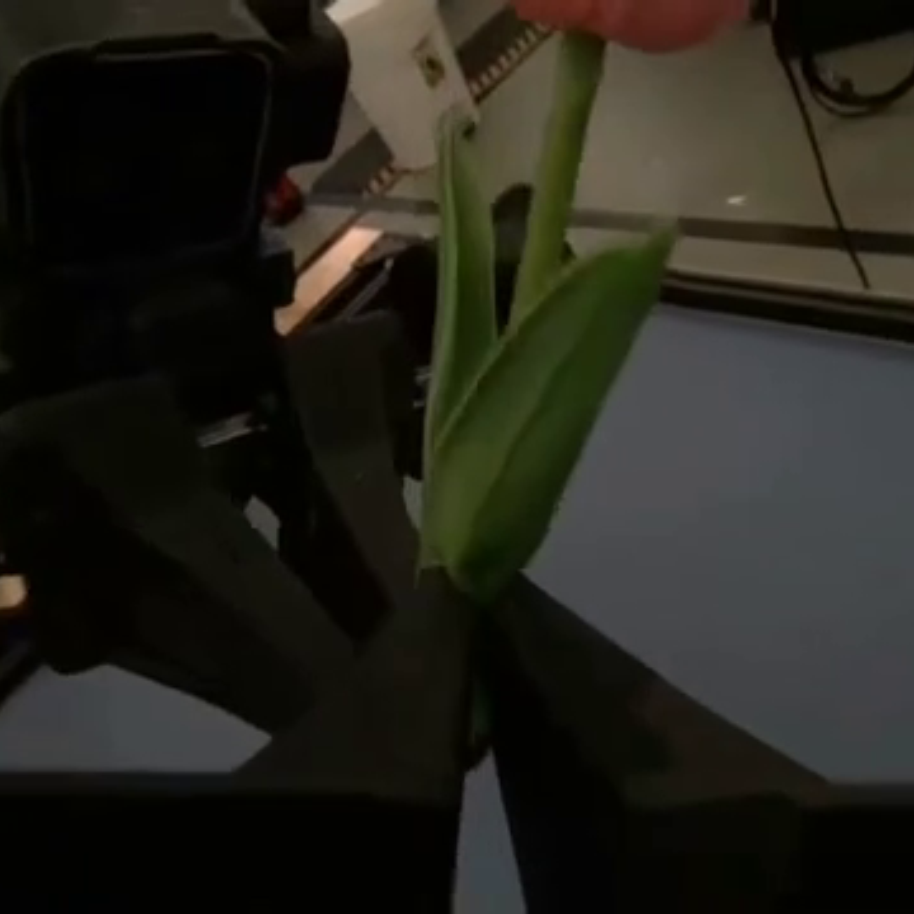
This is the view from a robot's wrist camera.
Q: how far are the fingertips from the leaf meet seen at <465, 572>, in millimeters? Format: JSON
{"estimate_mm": 12}
